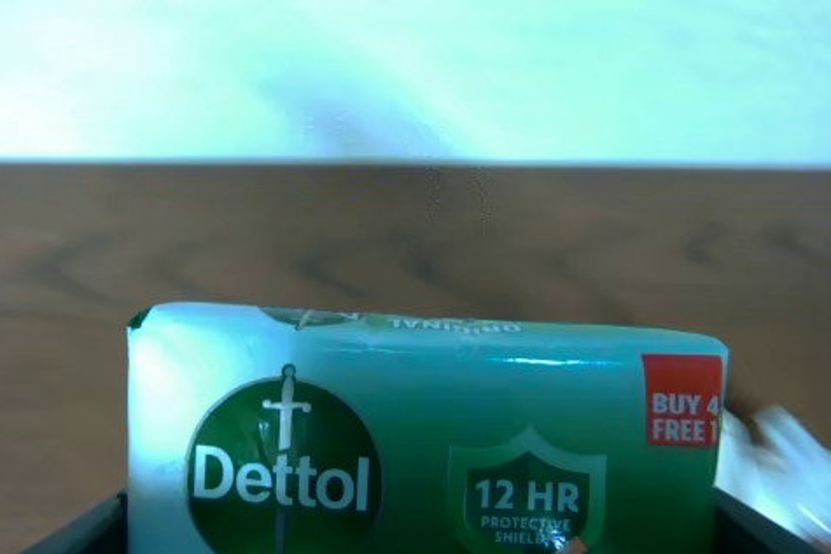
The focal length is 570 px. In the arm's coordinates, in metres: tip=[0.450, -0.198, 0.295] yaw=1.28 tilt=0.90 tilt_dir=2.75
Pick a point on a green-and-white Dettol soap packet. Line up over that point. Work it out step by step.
Green-and-white Dettol soap packet: pixel (406, 472)
Where the gripper would land: (395, 514)
Gap right in the picture: about -0.002 m
Gap up in the picture: about 0.004 m
Picture right, in the arm's axes = (cos(yaw), sin(yaw)) = (cos(1.28), sin(1.28)) = (0.287, 0.958)
Picture up, in the arm's axes = (-sin(yaw), cos(yaw)) = (-0.958, 0.287)
Move = gap right * picture right + gap up * picture up = -0.002 * (0.287, 0.958) + 0.004 * (-0.958, 0.287) = (-0.004, -0.001) m
Target = tip + move = (0.450, -0.198) + (-0.004, -0.001) = (0.446, -0.199) m
Length of the move = sqrt((-0.004)^2 + (-0.001)^2) = 0.004 m
Lined up to begin with (within 0.02 m)? 0.004 < 0.02, so yes
